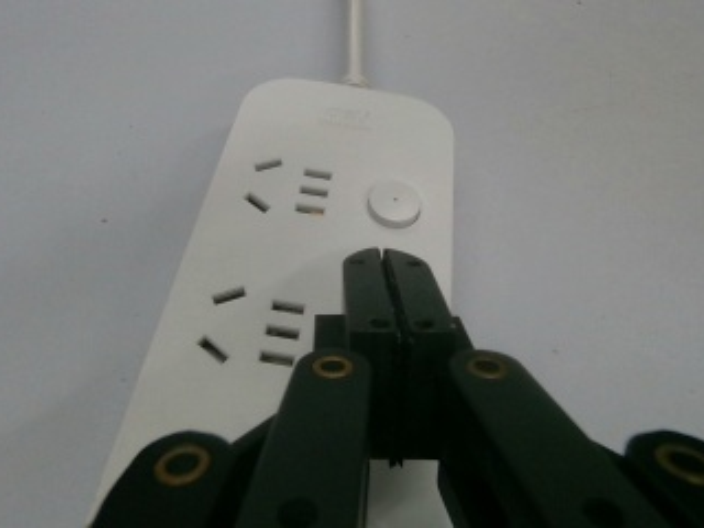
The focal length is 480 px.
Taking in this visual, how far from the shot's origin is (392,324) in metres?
0.081

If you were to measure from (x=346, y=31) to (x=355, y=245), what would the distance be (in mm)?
142

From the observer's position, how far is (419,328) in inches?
3.11

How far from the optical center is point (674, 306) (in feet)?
0.525

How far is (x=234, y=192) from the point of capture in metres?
0.128

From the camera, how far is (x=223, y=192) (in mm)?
127

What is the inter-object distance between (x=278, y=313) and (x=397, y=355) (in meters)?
0.040

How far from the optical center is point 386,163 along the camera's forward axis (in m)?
0.140

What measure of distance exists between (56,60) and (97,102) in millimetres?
33

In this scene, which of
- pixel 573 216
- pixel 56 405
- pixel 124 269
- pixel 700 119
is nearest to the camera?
pixel 56 405

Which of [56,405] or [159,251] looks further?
[159,251]

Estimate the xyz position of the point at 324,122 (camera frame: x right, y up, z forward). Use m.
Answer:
(-0.009, 0.043, 0.146)

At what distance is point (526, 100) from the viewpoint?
0.208 metres

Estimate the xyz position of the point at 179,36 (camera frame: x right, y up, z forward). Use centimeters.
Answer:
(-7.7, 10.1, 20.8)

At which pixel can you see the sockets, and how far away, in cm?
(251,326), 10.9 cm

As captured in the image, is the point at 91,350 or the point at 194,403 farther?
the point at 91,350

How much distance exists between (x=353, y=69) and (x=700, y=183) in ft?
0.468

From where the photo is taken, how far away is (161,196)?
16.2cm
